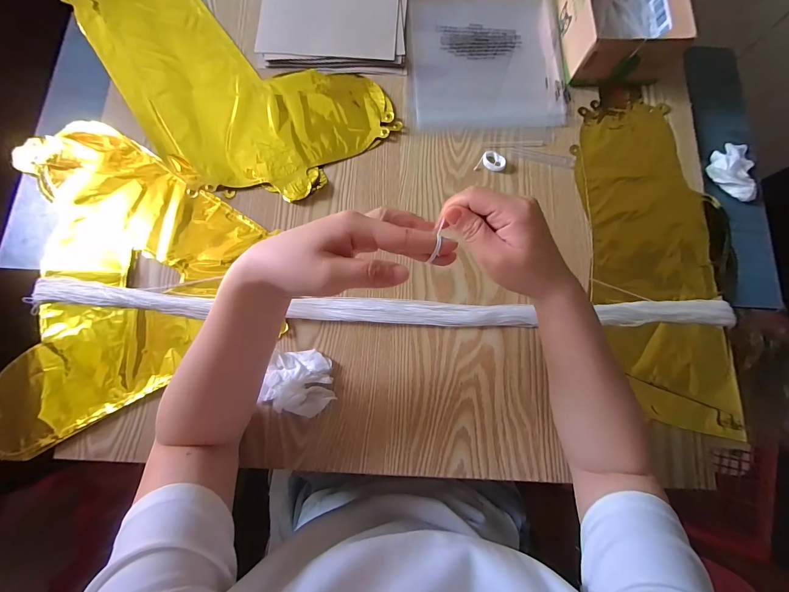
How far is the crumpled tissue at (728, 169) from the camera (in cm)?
45.5
